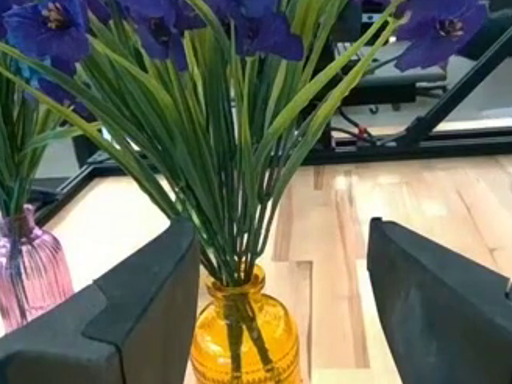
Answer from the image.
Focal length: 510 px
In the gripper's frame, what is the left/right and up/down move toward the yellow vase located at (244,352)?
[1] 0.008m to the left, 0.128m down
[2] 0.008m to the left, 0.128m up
1
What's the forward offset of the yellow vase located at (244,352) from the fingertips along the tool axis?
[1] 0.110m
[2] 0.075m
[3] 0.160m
1
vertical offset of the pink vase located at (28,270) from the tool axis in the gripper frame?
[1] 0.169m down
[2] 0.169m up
1
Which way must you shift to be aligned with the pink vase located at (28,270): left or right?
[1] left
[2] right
1
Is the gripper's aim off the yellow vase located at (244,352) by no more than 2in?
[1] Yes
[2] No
2
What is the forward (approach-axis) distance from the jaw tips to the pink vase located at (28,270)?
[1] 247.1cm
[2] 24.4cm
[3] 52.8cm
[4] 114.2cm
2
